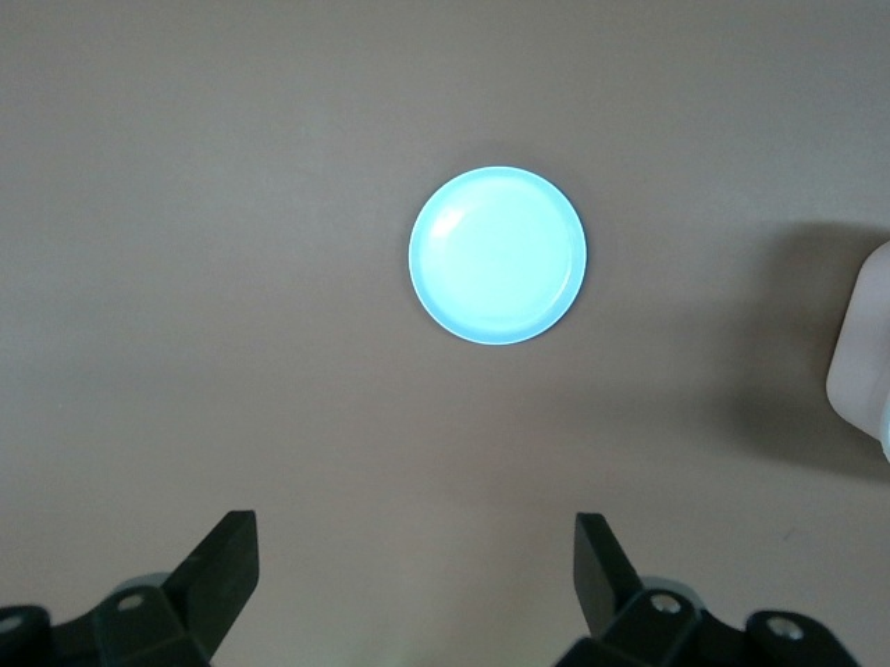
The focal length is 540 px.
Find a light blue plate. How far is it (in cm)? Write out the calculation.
Pixel: (498, 249)
Opposite edges: (409, 255), (586, 255)
Apparent size = 586 − 409 = 177 px
Actual size ≈ 18.5 cm
Distance = focal length × actual size ÷ apparent size = 540 × 18.5 ÷ 177 = 56.4 cm
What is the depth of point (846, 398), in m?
0.517
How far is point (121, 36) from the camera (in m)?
0.591
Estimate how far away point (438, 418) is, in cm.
62.0
